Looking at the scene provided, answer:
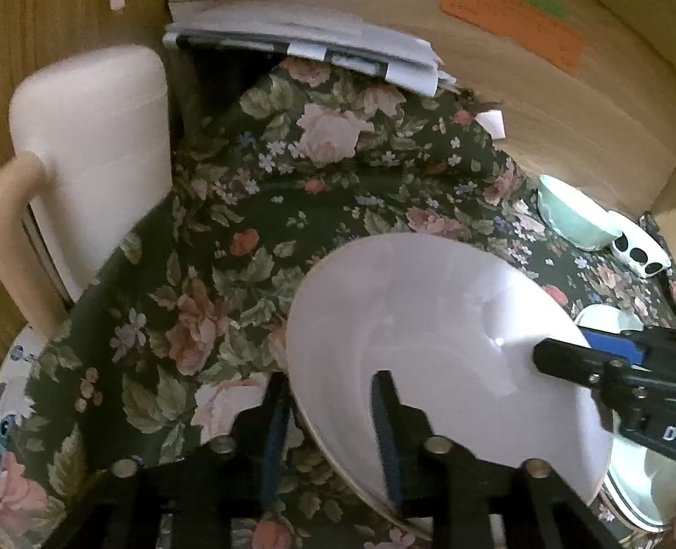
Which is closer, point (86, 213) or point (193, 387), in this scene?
point (86, 213)

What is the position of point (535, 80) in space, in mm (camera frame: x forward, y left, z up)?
(327, -259, 260)

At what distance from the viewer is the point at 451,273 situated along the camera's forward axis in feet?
0.52

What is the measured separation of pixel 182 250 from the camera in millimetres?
168

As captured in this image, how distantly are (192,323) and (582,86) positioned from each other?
0.53 metres

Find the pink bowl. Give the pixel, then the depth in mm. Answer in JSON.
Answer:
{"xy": [442, 349], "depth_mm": 152}

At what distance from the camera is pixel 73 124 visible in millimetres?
84

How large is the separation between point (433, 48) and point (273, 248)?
317 millimetres

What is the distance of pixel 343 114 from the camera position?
238 millimetres

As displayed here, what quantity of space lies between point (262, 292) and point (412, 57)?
0.19m

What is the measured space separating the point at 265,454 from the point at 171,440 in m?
0.08

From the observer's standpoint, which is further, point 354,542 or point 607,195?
point 607,195

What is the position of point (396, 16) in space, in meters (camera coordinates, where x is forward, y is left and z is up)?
(0.294, -0.069, 0.299)

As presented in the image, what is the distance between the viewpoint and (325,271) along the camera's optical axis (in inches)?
4.69

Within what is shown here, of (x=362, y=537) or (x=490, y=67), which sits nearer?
(x=362, y=537)

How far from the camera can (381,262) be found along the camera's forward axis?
14.1cm

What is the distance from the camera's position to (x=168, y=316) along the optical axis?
14.6 centimetres

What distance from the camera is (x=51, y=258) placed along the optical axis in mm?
120
